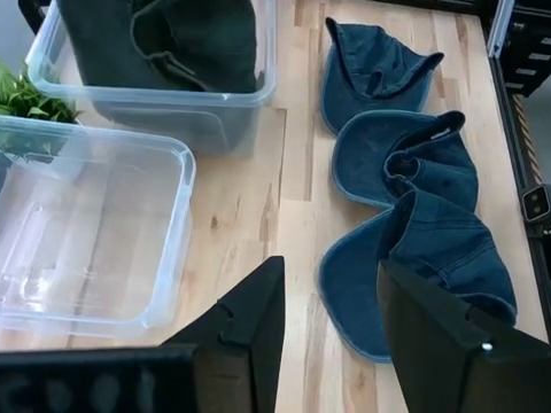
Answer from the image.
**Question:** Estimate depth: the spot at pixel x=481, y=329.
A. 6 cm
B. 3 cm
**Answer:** A

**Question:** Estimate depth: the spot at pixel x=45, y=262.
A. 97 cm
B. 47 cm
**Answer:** B

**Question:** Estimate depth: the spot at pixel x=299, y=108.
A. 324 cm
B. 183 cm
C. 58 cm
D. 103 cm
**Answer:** C

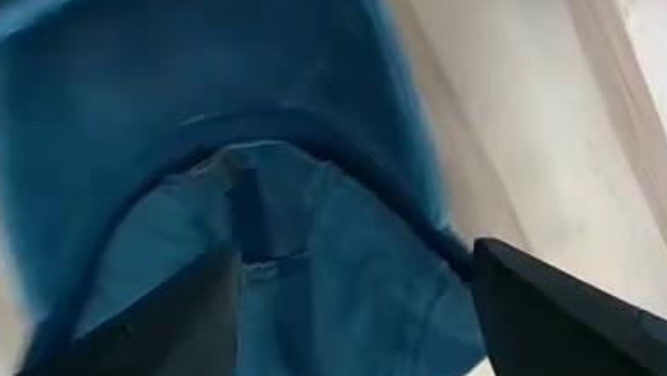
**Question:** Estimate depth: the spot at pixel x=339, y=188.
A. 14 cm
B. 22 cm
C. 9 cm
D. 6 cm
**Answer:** B

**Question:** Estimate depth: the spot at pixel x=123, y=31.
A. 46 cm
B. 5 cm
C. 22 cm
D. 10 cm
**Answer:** C

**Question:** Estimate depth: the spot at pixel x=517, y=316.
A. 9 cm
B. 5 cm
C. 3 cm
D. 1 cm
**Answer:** A

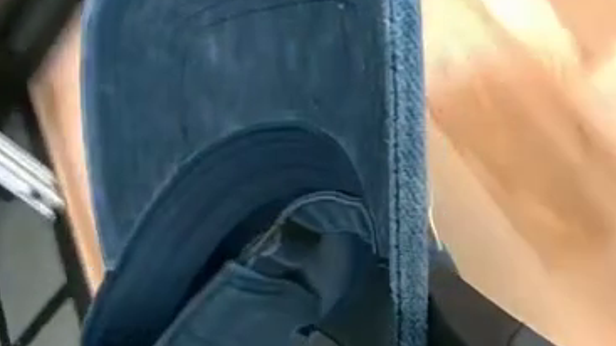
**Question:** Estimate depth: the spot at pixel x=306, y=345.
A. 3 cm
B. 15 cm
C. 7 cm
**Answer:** C

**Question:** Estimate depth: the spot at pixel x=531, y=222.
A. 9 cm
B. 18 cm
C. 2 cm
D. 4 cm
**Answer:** B

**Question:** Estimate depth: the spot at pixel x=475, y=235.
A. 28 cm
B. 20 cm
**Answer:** B

